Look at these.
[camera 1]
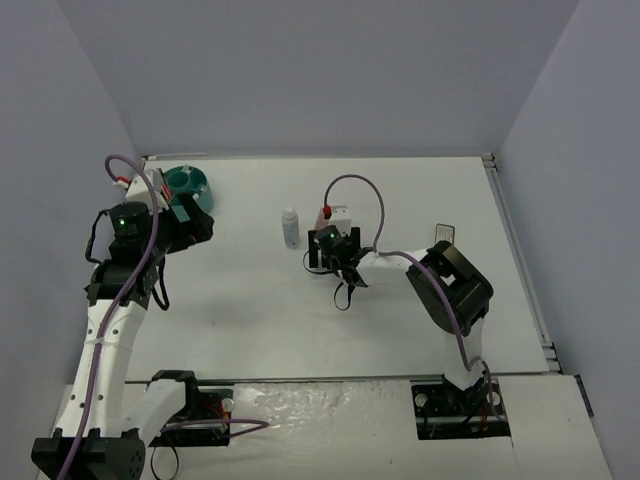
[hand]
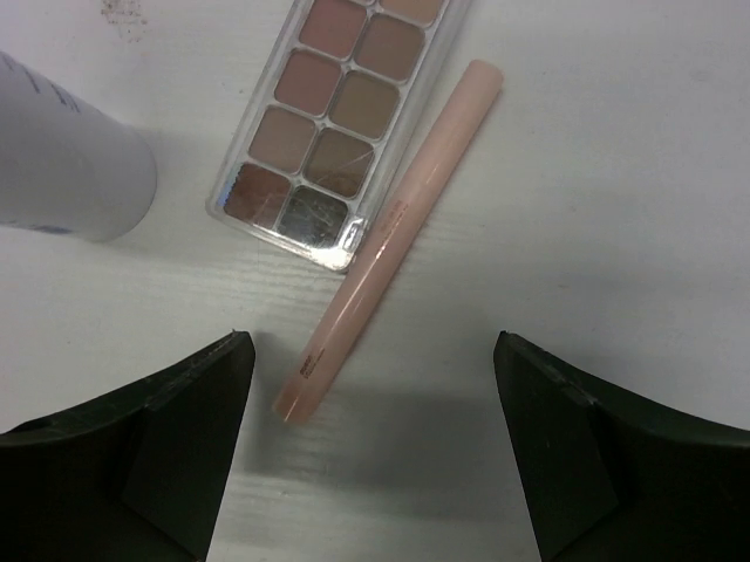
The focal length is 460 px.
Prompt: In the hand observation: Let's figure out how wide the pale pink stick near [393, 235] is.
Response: 0.013 m

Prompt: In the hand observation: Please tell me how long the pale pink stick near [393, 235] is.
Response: 0.132 m

